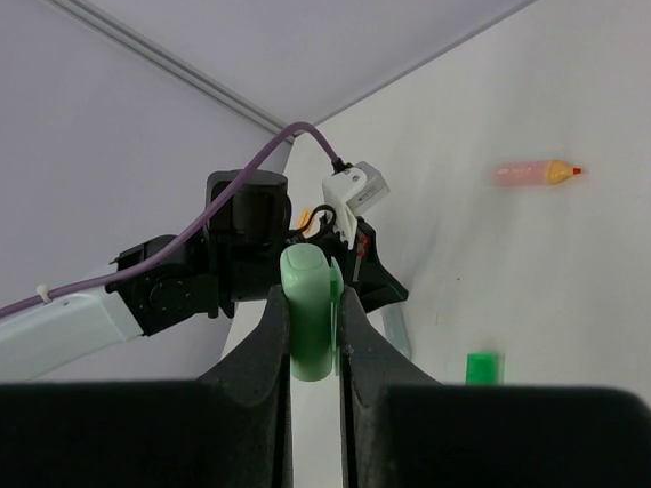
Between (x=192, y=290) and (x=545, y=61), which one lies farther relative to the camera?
(x=545, y=61)

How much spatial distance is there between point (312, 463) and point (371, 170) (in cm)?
35.5

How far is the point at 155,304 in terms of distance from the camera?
1.192ft

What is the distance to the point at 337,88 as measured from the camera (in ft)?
2.770

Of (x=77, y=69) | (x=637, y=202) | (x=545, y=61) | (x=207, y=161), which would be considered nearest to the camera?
(x=637, y=202)

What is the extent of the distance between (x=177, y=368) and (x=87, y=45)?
2.107 feet

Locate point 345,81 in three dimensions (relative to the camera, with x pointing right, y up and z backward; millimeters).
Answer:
(37, 300, -820)

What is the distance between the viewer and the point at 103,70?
841mm

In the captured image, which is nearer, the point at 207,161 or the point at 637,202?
the point at 637,202

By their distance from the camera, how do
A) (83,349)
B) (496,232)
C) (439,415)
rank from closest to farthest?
(439,415) < (83,349) < (496,232)

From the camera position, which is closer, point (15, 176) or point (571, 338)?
point (571, 338)

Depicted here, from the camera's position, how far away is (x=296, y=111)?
3.136 feet

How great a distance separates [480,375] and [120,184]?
0.733 metres

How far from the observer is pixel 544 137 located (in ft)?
1.451

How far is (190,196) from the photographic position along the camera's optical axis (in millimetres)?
920

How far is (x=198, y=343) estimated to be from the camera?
0.905 meters

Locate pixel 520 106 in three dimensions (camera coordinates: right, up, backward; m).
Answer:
(0.213, 0.150, -0.484)

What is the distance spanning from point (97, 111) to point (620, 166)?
0.840 meters

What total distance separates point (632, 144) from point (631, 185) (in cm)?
3.9

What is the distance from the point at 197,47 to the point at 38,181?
37.8 cm

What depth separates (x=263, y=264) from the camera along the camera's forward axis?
404 millimetres

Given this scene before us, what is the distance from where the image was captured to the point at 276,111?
0.977 m

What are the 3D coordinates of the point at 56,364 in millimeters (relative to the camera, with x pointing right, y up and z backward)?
(-221, -99, -366)
